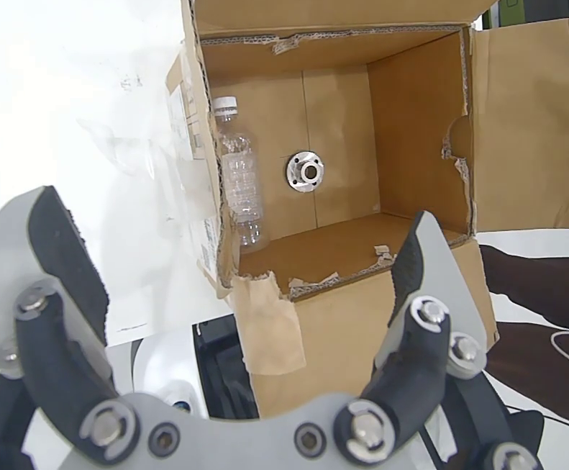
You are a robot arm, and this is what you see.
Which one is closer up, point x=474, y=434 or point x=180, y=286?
Point x=474, y=434.
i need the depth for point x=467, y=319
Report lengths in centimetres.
9.7 cm.
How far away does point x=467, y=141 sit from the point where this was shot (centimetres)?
39.8 cm.
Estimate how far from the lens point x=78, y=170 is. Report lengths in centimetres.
36.1 cm.
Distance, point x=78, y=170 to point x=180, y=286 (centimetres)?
19.2 cm.
